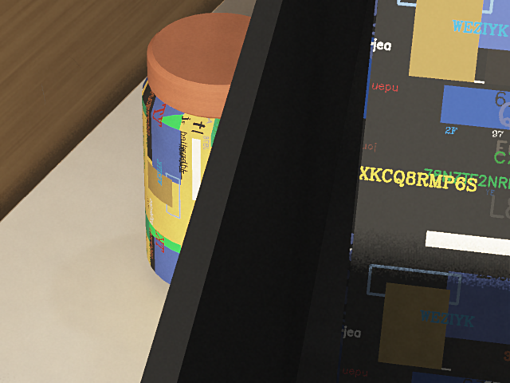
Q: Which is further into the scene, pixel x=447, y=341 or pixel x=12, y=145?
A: Pixel x=12, y=145
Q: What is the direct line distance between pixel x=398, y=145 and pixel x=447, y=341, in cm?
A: 6.5 centimeters
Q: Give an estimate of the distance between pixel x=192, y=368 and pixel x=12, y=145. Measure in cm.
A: 62.8 centimeters
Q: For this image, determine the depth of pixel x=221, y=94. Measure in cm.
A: 56.1 centimeters
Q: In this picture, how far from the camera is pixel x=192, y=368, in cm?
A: 29.4 centimeters
